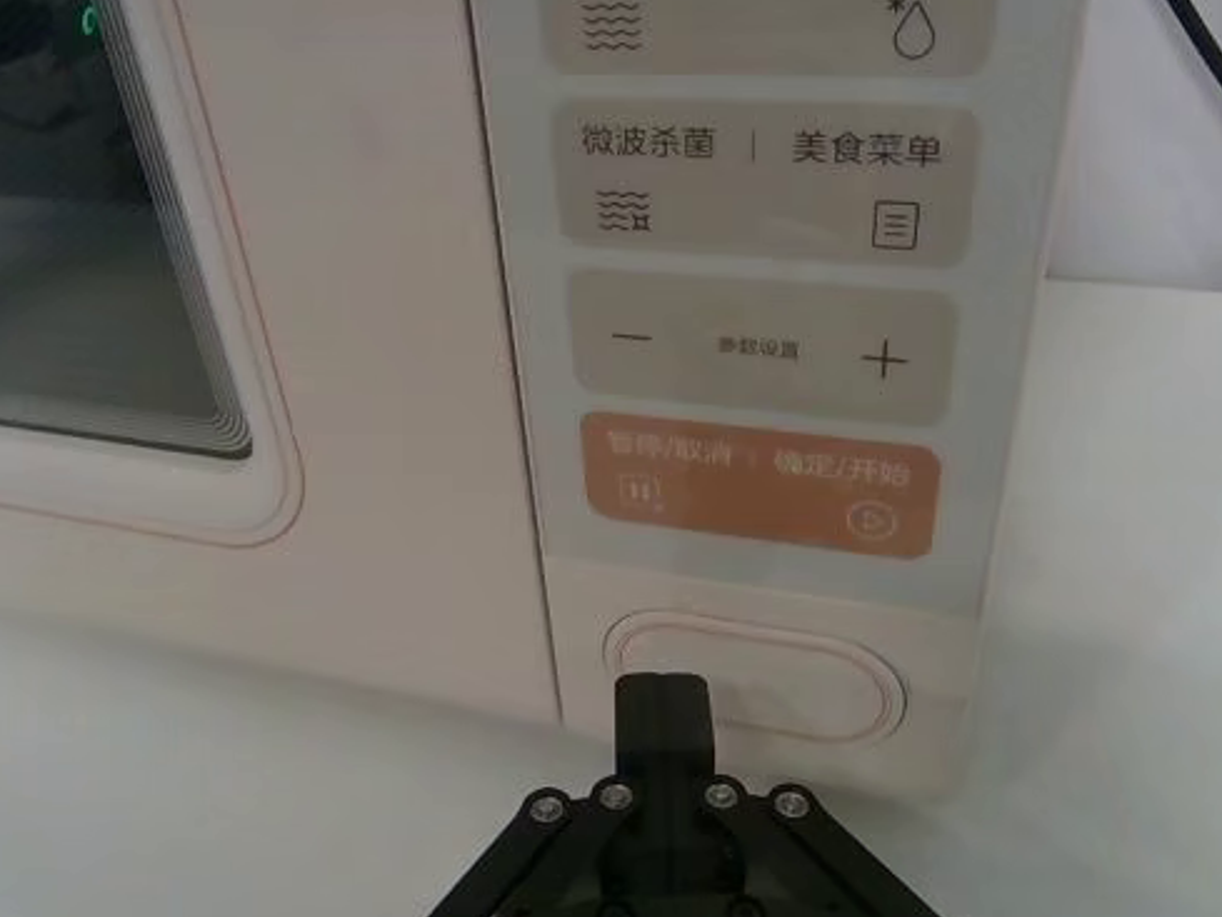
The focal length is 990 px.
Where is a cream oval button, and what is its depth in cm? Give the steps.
Position in the image: (780, 680)
Endpoints: (606, 652), (904, 703)
Size in the image = sqrt((904 - 606)^2 + (703 - 652)^2) = 302 px
True size: about 5.7 cm
Depth = focal length * true size / size in the image = 990 * 5.7 / 302 = 18.7 cm
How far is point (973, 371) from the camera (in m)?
0.142
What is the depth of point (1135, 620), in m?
0.250
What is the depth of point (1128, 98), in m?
0.382
